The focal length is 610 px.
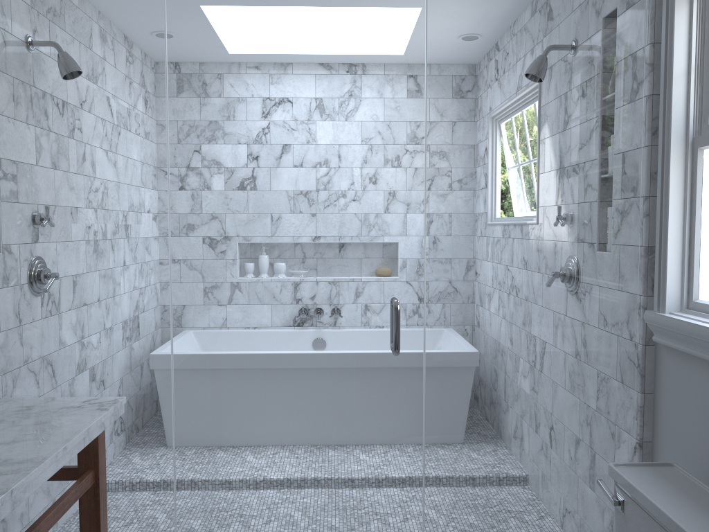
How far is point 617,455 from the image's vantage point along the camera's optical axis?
425cm

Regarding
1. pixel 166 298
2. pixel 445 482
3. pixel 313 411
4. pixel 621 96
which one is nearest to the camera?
pixel 445 482

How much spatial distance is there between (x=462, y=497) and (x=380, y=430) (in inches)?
32.8

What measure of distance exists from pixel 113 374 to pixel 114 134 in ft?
7.74

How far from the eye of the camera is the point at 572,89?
565cm

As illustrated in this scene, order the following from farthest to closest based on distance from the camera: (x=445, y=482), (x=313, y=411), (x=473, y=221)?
(x=473, y=221) → (x=313, y=411) → (x=445, y=482)

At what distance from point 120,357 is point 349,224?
2525 mm

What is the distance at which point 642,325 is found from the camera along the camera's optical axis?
2019 mm

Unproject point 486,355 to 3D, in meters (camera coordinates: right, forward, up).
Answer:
(1.24, 5.79, -0.85)

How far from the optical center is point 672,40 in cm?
187

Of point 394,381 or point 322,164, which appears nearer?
point 394,381

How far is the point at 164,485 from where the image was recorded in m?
4.51

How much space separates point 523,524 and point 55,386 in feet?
11.6

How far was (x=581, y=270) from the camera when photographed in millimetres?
4927

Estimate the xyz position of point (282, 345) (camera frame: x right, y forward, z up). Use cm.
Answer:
(-68, 579, -75)

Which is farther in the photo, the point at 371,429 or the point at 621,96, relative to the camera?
the point at 621,96

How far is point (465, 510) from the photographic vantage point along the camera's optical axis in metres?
4.38

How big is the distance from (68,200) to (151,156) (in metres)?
1.40

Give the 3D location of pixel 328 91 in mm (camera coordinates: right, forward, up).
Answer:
(-290, 6847, 1950)

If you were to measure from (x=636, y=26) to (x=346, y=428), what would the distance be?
14.2 feet

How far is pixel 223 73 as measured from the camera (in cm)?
686

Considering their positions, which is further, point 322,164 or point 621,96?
point 322,164

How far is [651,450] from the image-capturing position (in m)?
2.04
